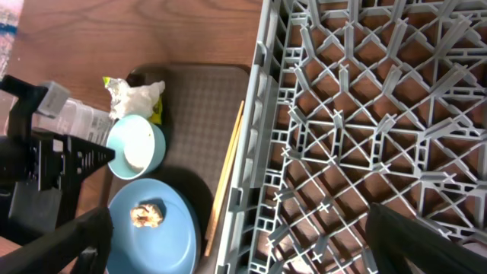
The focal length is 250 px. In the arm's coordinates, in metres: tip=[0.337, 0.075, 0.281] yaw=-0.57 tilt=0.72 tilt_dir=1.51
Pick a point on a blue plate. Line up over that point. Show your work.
Blue plate: pixel (157, 250)
Where the gripper would land: (319, 194)
Error right in the picture ≈ -0.288 m
Error up in the picture ≈ -0.107 m
Picture right, in the arm's axes = (cos(yaw), sin(yaw)) = (cos(-0.57), sin(-0.57)) = (0.842, -0.540)
Picture up, in the arm's axes = (-sin(yaw), cos(yaw)) = (0.540, 0.842)
Move = error right × picture right + error up × picture up = -0.288 × (0.842, -0.540) + (-0.107) × (0.540, 0.842) = (-0.300, 0.065) m
New position = tip + move = (0.337, 0.075) + (-0.300, 0.065) = (0.037, 0.140) m
Distance to move = √((-0.300)² + 0.065²) = 0.307 m
Lined up before moving (within 0.02 m)? 0.307 ≥ 0.02, so no
